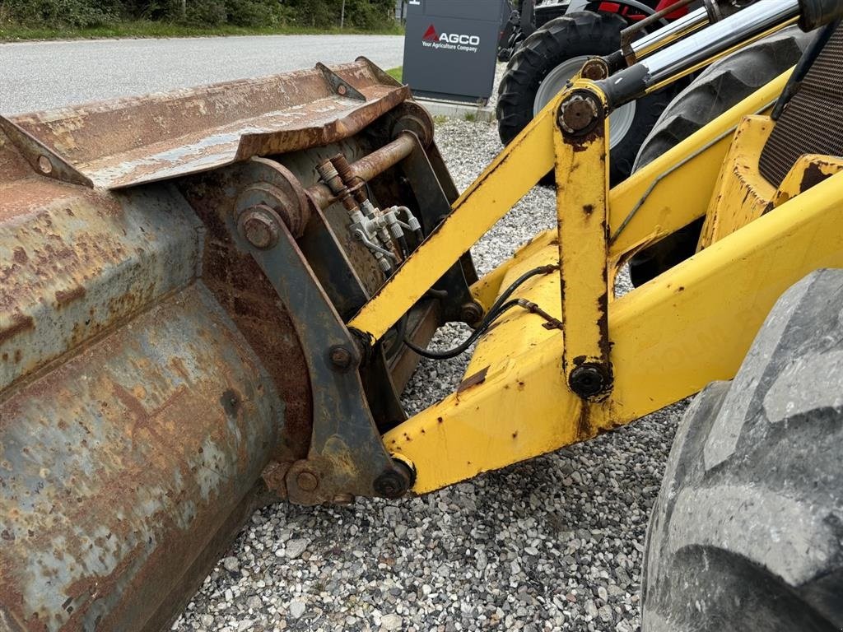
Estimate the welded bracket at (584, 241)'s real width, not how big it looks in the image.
Around 10 centimeters
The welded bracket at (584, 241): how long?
Around 71 centimeters
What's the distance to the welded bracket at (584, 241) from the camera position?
Around 245 centimeters
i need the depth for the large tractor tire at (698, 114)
Around 380 centimeters
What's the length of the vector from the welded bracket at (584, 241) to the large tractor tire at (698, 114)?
Around 158 centimeters
